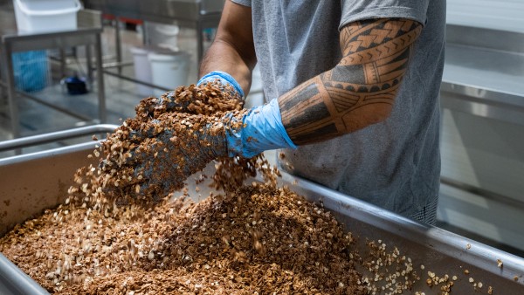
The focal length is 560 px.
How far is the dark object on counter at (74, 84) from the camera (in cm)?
566.8
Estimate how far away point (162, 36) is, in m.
5.586
